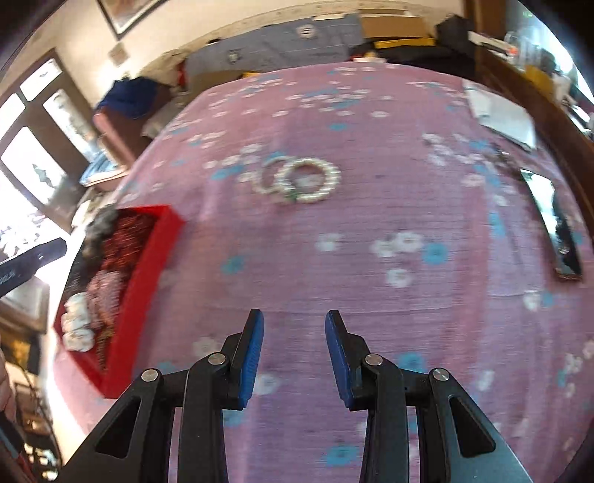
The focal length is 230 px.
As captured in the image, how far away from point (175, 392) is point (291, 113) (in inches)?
15.70

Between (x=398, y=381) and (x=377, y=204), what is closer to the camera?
(x=398, y=381)

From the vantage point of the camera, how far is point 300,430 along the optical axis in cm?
13.5

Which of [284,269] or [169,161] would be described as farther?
[169,161]

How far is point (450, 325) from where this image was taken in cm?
14.4

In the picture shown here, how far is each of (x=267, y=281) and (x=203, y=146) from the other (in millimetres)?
296

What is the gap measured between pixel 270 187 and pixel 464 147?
27.3 cm

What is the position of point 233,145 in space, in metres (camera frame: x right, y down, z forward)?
(-0.095, -0.174, 0.320)

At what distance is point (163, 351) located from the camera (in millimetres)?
188

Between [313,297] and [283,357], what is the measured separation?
5.4 cm

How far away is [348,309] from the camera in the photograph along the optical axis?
0.565 ft

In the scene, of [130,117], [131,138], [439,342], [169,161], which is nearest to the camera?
[439,342]

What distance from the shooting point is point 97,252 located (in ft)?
0.768

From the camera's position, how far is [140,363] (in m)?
0.186

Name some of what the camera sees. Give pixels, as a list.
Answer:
- pearl bracelets (303, 180)

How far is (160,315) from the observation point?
20.8 cm

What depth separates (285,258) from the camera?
0.677ft

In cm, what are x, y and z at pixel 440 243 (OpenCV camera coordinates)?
(13.3, -1.1, 17.6)
